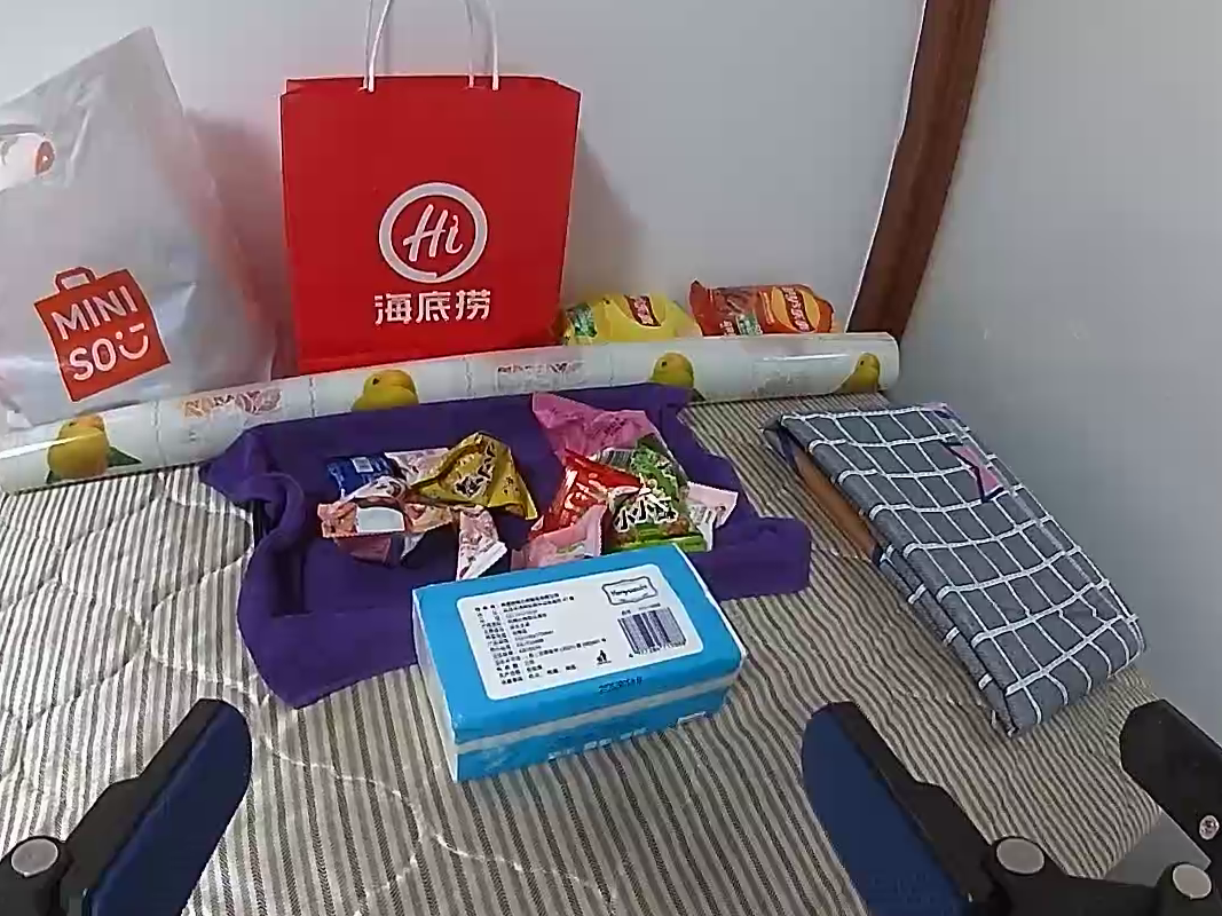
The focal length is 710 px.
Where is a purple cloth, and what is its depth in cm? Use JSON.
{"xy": [310, 622], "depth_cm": 36.4}
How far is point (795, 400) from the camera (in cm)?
67.4
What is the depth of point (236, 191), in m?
0.540
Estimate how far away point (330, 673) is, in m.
0.369
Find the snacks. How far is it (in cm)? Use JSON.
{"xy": [474, 472], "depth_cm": 45.4}
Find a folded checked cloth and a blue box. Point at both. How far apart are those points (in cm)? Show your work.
Folded checked cloth: pixel (963, 542), depth ≈ 48.8 cm
Blue box: pixel (580, 656), depth ≈ 33.7 cm
Difference across the image ≈ 32.9 cm
Depth difference = 48.8 - 33.7 = 15.1 cm
Distance = √(difference across the image² + depth difference²) = √(32.9² + 15.1²) = 36.2 cm
